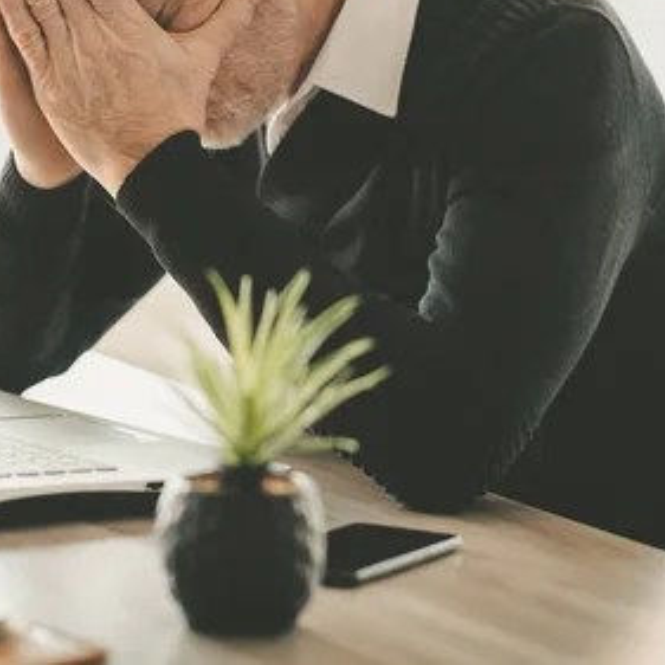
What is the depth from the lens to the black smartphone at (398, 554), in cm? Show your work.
Edges: (327, 534), (461, 546)
Physical size across the view ≈ 6.3 cm
Apparent size = √((461 - 327)² + (546 - 534)²) = 135 px
Focal length ≈ 3070 px
Depth = focal length × physical size / apparent size = 3070 × 6.3 / 135 = 143.3 cm
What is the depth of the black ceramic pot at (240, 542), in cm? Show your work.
Edges: (240, 465), (240, 639)
Physical size across the view ≈ 7.4 cm
Apparent size = 639 - 465 = 174 px
Depth = focal length × physical size / apparent size = 3070 × 7.4 / 174 = 130.6 cm
